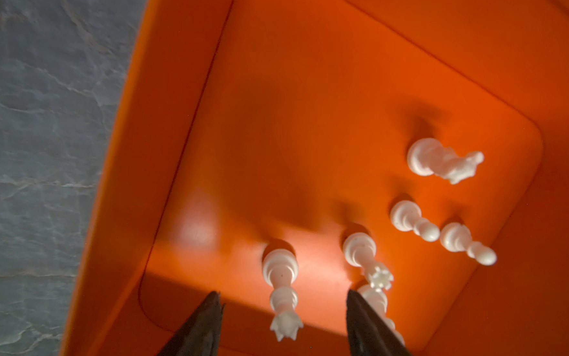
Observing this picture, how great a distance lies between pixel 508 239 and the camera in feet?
0.412

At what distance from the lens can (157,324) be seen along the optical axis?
124 mm

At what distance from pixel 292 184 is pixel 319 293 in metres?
0.065

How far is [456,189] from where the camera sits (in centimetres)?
12.1

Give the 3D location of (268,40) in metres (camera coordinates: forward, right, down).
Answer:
(0.096, -0.007, -0.057)

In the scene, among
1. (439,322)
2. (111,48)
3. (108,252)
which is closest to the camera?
(108,252)

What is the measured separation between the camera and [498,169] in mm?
120

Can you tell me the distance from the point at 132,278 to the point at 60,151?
6.6 centimetres

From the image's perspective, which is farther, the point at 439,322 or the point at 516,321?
the point at 439,322

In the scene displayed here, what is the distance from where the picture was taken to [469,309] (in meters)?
0.131

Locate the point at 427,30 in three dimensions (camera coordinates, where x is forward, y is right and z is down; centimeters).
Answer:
(9.0, 6.0, -5.8)

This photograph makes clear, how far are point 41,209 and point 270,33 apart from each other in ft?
0.450

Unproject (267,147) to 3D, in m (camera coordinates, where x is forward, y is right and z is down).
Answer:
(0.107, -0.008, -0.014)

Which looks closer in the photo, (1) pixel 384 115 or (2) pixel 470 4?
(2) pixel 470 4

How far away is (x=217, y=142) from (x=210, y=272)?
0.219ft

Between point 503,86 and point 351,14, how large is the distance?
78mm

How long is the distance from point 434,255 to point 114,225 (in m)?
0.157

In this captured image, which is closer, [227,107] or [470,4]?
[470,4]

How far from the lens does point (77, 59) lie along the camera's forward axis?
95 millimetres

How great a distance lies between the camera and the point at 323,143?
4.29 inches

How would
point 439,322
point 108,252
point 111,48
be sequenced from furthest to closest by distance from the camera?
point 439,322 > point 111,48 > point 108,252

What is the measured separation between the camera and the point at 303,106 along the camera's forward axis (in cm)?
10.4

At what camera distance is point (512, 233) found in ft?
0.410
